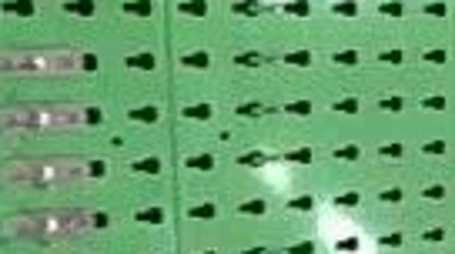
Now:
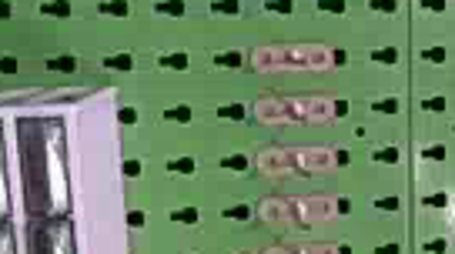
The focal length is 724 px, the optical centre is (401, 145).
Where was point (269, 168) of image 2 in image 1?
[12, 181]
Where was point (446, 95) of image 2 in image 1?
[211, 102]
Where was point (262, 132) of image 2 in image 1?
[3, 143]
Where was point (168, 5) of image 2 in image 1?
out of view
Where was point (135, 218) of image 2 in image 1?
out of view
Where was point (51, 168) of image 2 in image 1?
out of view
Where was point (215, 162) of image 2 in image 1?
out of view
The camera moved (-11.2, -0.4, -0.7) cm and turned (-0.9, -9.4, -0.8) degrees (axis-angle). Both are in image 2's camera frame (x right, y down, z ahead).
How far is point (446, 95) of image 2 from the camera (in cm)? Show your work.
Same point in image 1: (211, 102)
Lens distortion: small
With the camera's turn undone = (211, 102) rotated by (0.9, 9.4, 0.8) degrees = (334, 90)
Disparity in x = 334 - 446 = -112 px
Pixels from centre = 334 - 401 = -67 px
Depth = (focal length * move right - pixels from centre * move ahead) / disparity = (724 * (-11.2) - (-67) * (-0.7)) / (-112) = (-8108.8 - 46.9) / (-112) = -8155.7 / (-112) = 72.8 cm
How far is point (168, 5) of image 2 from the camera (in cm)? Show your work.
Same point in image 1: out of view, so can't triangulate
Depth by eye ≈ 68.5 cm
